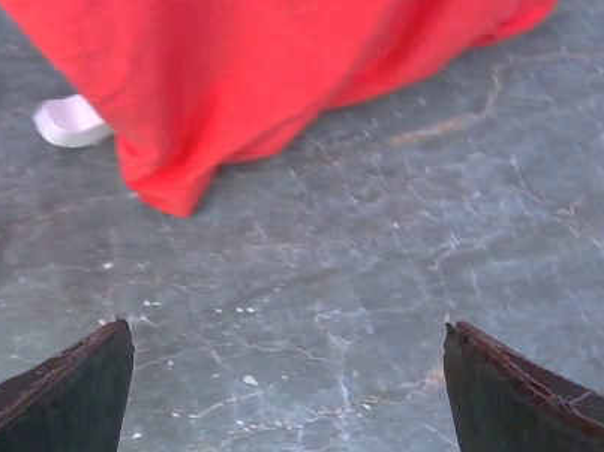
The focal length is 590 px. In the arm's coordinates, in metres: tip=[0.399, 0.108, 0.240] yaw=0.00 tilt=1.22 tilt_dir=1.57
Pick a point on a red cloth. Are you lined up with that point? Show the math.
Red cloth: at (209, 30)
Going straight down, the gripper lands at: (286, 420)
Gap right in the picture ≈ -0.036 m
Gap up in the picture ≈ 0.160 m
Picture right, in the arm's axes = (cos(yaw), sin(yaw)) = (cos(0.00), sin(0.00)) = (1.000, 0.000)
Picture up, in the arm's axes = (-sin(yaw), cos(yaw)) = (0.000, 1.000)
Move = gap right * picture right + gap up * picture up = -0.036 * (1.000, 0.000) + 0.160 * (0.000, 1.000) = (-0.036, 0.160) m
Target = tip + move = (0.399, 0.108) + (-0.036, 0.160) = (0.363, 0.268) m
Distance to move = sqrt((-0.036)^2 + 0.160^2) = 0.164 m
Lined up (within 0.02 m)? 0.164 >= 0.02, so no
